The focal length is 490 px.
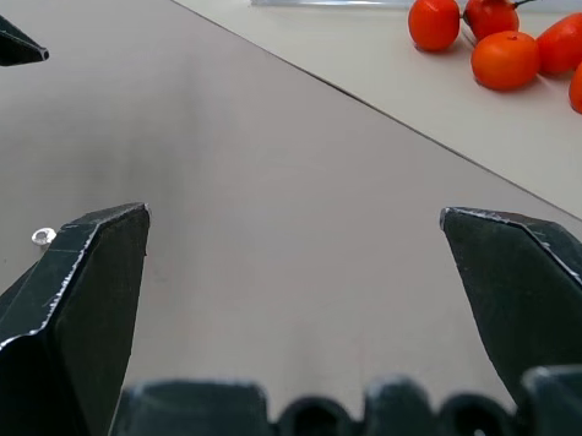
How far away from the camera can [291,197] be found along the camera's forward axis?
0.909 feet

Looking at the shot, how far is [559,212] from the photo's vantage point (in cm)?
25.8

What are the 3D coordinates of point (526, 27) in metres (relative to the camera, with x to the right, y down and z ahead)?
(0.184, -0.150, 0.378)

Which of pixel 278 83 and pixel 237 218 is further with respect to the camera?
pixel 278 83

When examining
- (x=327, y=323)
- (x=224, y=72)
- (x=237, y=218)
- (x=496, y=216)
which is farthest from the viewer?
(x=224, y=72)

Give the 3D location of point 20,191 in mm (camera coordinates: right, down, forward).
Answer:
(-171, -16, 293)

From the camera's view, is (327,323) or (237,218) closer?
(327,323)

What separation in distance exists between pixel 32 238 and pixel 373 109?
22.9 centimetres

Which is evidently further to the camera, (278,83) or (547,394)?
(278,83)

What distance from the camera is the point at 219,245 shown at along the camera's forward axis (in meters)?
0.26

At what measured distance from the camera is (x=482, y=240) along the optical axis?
0.09m

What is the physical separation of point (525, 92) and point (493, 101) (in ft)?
0.08

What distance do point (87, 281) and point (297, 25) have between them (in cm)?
39.8

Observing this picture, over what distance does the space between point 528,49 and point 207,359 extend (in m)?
0.27

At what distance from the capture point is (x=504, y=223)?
8.3cm

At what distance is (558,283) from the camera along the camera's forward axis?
0.07 meters

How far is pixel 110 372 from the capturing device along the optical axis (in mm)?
75

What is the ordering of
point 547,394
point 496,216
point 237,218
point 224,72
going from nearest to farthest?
point 547,394 → point 496,216 → point 237,218 → point 224,72

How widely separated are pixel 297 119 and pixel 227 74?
8.6 centimetres

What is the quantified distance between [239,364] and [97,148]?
0.19 m

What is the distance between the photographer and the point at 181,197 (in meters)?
0.28

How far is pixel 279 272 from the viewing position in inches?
9.52

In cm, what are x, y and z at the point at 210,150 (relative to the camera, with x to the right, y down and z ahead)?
(-5.2, -4.5, 31.0)
